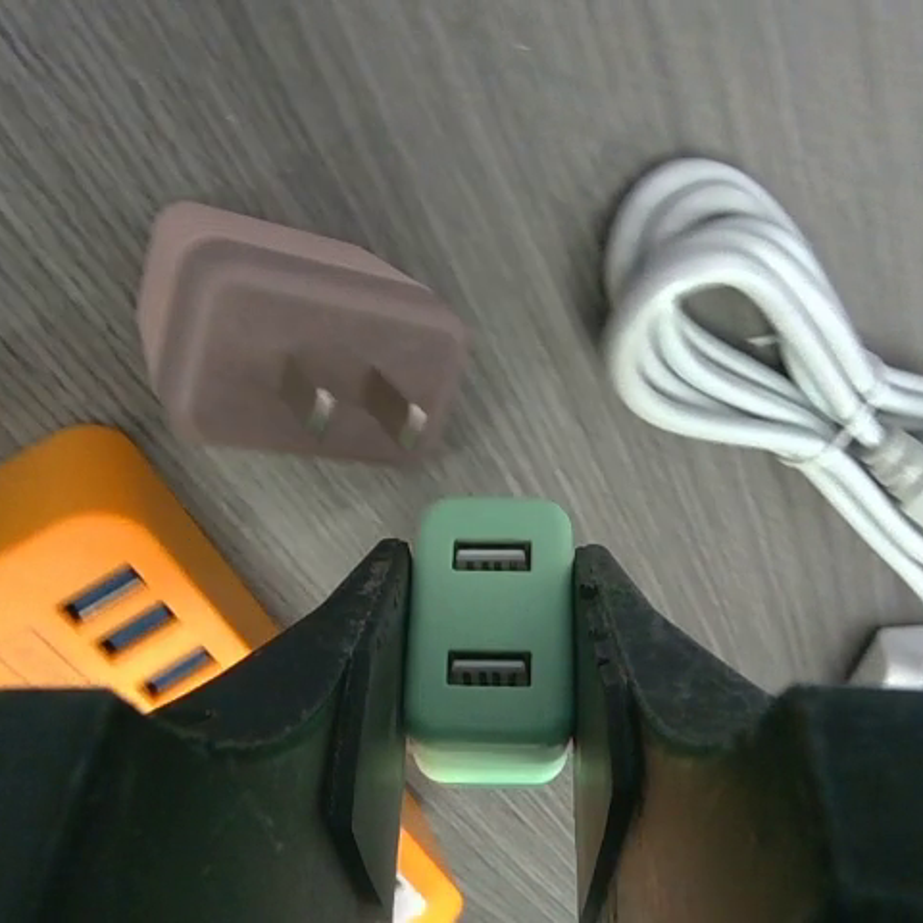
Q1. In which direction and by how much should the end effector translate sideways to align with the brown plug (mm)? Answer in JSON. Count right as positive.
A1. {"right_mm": -24}

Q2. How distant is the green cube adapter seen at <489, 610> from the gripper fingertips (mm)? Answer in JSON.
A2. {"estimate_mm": 25}

